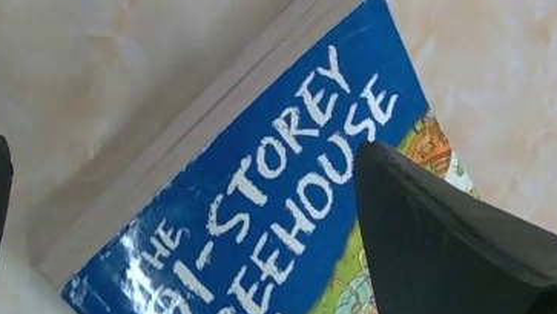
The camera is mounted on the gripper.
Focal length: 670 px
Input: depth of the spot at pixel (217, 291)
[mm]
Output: 198 millimetres from the camera.
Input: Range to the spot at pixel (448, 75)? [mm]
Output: Looks like 290 millimetres.
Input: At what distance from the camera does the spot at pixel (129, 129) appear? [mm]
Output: Somewhere near 201 millimetres.
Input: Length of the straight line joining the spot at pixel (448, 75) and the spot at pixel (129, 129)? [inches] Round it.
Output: I get 6 inches.
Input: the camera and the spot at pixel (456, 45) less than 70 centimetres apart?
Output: yep
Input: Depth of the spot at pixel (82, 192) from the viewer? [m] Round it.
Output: It's roughly 0.19 metres from the lens.
